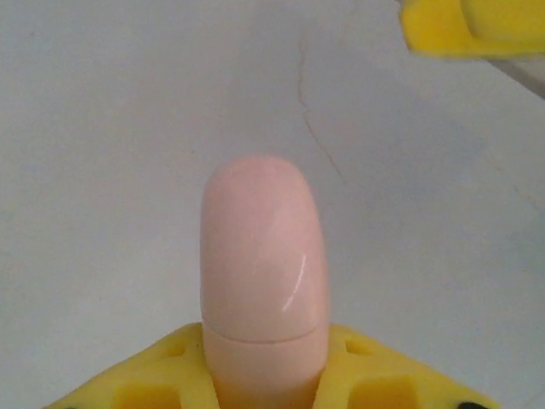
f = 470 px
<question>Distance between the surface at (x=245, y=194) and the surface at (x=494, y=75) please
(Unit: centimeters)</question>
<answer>55.4 centimeters</answer>
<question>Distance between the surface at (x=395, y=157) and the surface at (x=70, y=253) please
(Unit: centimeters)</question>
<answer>26.2 centimeters</answer>
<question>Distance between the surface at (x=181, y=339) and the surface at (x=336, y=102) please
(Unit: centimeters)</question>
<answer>34.8 centimeters</answer>
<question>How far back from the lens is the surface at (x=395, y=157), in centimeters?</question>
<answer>39.0 centimeters</answer>
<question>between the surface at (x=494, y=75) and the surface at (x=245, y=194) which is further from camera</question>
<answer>The surface at (x=494, y=75)</answer>
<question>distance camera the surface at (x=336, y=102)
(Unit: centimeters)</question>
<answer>40.4 centimeters</answer>
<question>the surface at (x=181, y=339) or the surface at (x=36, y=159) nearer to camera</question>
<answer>The surface at (x=181, y=339)</answer>
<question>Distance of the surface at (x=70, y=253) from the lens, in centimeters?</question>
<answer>24.8 centimeters</answer>
